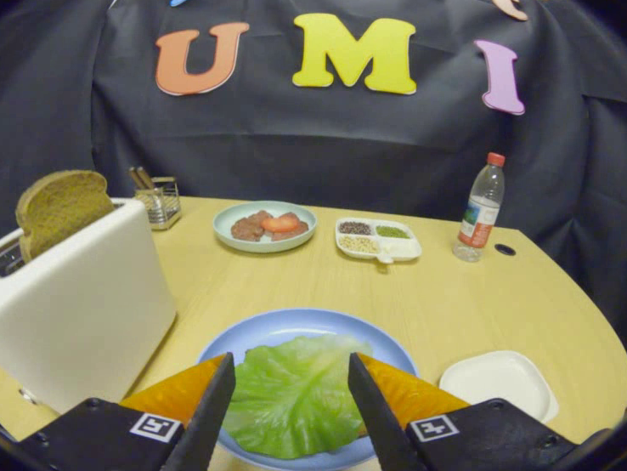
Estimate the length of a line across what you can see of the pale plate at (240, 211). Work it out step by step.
True size ≈ 20.1 cm
Edge pixels: (213, 226), (315, 226)
Size in the image = 315 - 213 = 102 px
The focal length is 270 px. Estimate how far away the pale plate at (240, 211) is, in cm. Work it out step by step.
Depth = focal length · true size / size in the image = 270 · 20.1 / 102 = 53.2 cm
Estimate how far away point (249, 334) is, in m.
0.26
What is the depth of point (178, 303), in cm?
32.4
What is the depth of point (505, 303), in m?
0.33
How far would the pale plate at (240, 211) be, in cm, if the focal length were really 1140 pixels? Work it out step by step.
Depth = focal length · true size / size in the image = 1140 · 20.1 / 102 = 224.6 cm
